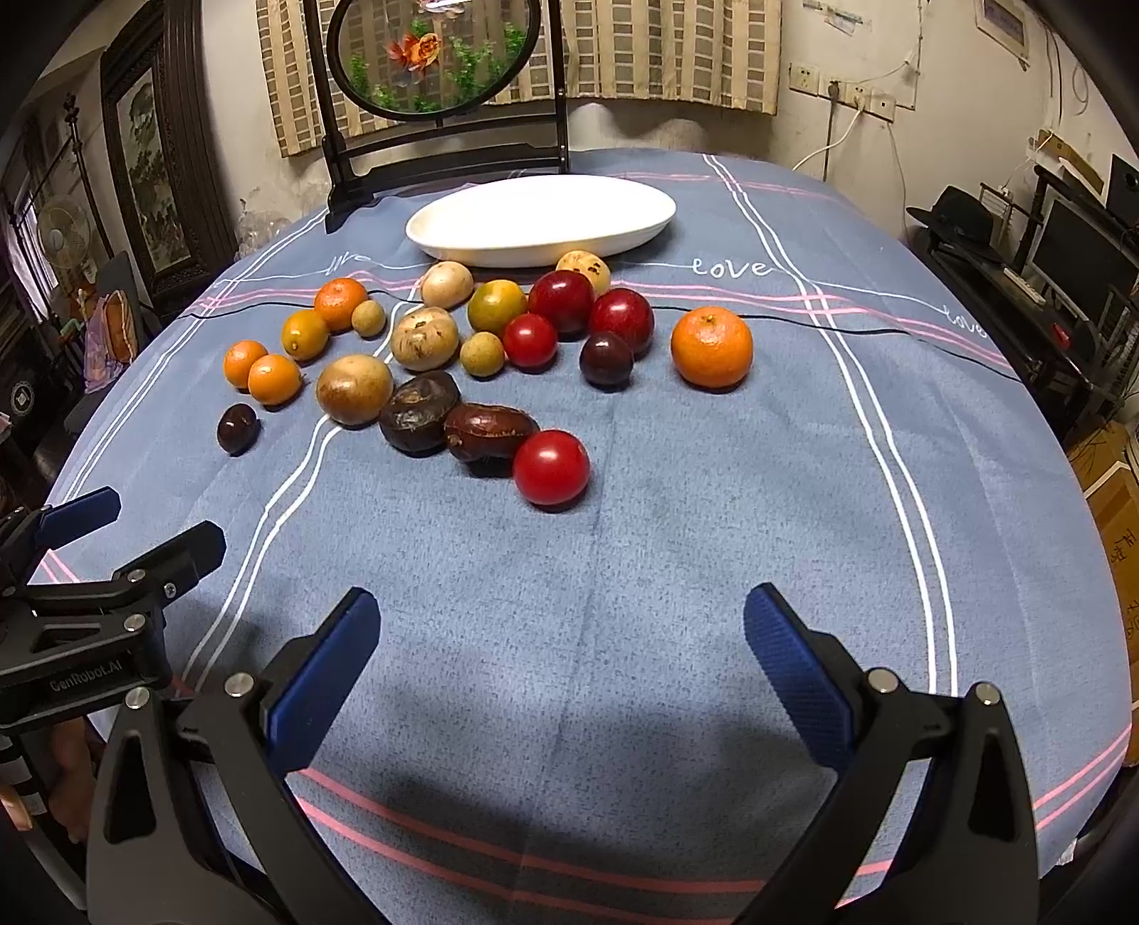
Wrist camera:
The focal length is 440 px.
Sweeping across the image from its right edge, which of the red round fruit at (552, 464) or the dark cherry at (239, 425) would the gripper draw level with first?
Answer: The red round fruit.
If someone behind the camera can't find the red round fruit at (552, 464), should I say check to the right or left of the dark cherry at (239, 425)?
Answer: Right.
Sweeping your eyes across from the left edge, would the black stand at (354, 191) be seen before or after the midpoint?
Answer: Before.
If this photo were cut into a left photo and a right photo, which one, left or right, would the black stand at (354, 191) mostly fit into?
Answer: Left.
